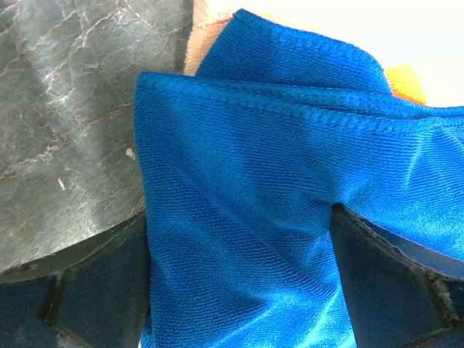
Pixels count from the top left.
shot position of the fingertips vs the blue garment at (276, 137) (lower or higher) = lower
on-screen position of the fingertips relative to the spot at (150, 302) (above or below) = above
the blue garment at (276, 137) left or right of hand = right
